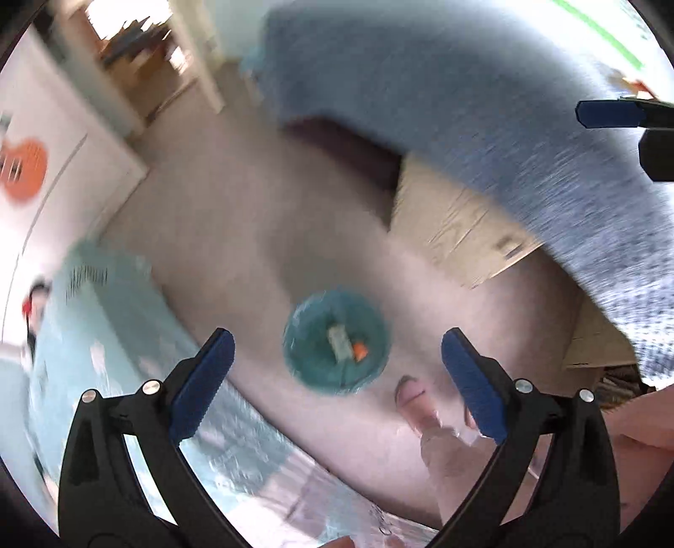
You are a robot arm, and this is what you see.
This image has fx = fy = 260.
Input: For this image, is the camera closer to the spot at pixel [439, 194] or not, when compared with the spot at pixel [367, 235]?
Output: yes
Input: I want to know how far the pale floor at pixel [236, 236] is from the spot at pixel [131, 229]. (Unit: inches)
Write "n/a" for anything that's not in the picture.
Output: roughly 28.0 in
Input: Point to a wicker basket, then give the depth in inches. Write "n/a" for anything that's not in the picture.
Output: n/a
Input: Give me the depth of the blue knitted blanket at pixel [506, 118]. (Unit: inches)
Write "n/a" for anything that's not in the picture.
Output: roughly 7.5 in
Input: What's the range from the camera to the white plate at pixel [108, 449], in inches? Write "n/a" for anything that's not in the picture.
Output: n/a
